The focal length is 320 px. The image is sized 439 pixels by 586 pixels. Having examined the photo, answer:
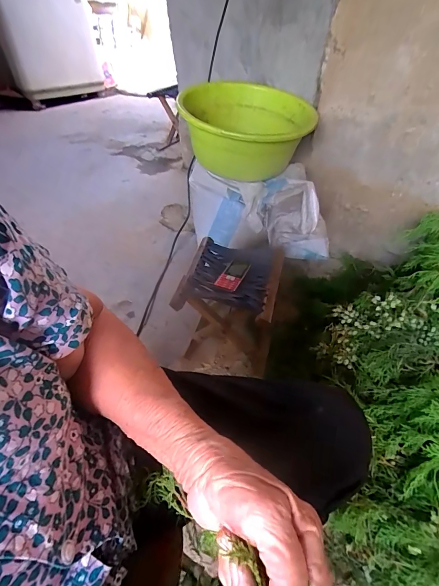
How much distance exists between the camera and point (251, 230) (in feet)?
3.524

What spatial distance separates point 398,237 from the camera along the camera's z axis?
95.4 cm

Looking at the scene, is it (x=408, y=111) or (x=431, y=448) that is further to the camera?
(x=408, y=111)

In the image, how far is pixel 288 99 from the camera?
3.664 ft

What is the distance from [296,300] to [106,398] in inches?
35.17

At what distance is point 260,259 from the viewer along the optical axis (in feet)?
2.778

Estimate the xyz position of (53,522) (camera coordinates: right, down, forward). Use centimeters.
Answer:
(-11.1, 15.3, 21.4)

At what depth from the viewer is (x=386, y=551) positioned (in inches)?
21.39

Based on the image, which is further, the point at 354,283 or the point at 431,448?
the point at 354,283

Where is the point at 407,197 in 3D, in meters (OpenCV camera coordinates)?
(0.584, -0.297, 0.997)

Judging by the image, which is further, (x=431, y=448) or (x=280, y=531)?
(x=431, y=448)

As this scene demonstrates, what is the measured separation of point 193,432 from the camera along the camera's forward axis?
242 millimetres

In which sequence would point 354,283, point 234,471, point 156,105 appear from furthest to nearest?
point 156,105 > point 354,283 > point 234,471

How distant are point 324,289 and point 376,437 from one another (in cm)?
53.3

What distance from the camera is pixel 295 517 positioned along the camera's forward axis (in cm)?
19.4

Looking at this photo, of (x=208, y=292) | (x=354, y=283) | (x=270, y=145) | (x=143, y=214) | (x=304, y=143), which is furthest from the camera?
(x=143, y=214)

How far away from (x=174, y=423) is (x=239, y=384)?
0.388ft

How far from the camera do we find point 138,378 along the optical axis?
27.6 cm

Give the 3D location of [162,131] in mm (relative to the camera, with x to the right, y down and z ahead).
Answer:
(-402, -1132, 2247)

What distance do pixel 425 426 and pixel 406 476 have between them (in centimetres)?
9.5

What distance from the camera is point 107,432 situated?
0.317 meters

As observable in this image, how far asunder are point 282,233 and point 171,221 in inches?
25.14

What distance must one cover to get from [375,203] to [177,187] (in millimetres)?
879
